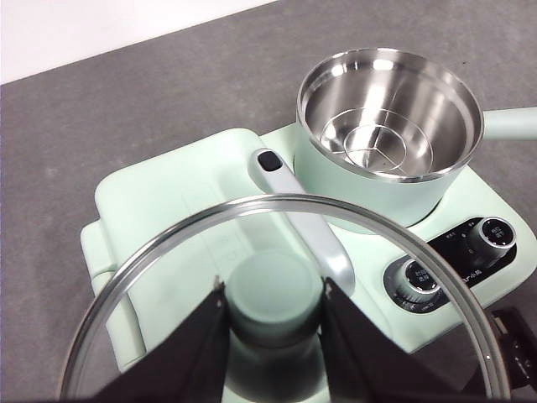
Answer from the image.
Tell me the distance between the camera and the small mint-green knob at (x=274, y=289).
Approximately 0.110 m.
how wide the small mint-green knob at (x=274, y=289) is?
Approximately 0.026 m.
